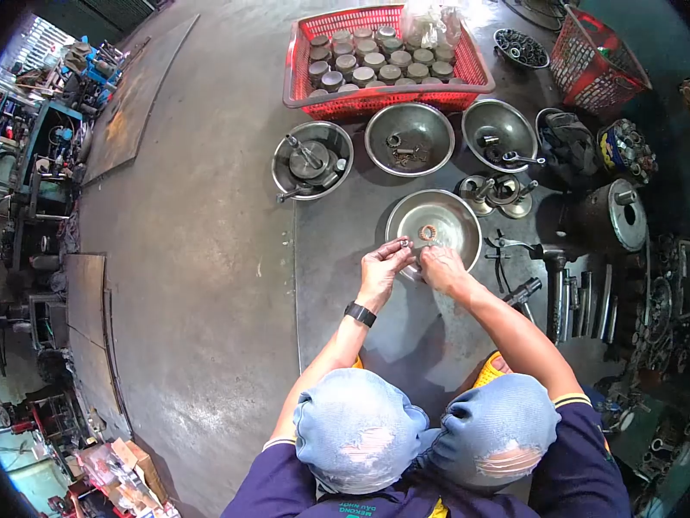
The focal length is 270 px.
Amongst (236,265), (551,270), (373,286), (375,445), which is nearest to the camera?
(375,445)

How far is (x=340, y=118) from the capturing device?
62.2cm

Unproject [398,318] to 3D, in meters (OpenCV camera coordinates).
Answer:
(0.118, 0.131, 0.566)

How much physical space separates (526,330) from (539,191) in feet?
1.396

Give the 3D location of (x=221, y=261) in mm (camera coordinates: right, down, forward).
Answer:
(-340, 6, 671)

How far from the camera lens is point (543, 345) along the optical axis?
0.269 metres

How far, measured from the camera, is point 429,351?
0.555m

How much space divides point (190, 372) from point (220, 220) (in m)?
0.484

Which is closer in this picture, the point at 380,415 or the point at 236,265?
the point at 380,415

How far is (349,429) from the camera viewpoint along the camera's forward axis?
0.602 ft

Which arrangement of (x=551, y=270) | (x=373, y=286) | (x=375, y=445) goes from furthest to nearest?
(x=551, y=270)
(x=373, y=286)
(x=375, y=445)

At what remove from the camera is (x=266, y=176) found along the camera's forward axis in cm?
65.3

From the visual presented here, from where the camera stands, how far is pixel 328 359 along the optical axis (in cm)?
38.6

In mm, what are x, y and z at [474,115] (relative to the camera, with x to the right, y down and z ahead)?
(307, -345, 513)

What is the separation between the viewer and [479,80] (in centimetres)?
46.3

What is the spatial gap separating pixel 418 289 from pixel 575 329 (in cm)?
44.7

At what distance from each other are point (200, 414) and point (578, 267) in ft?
3.929

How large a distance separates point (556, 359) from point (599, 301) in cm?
47.8

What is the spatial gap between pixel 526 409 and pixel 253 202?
0.692 metres

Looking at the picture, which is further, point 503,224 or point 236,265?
point 236,265

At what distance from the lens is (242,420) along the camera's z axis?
64.2 cm

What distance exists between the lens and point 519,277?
20.35 inches
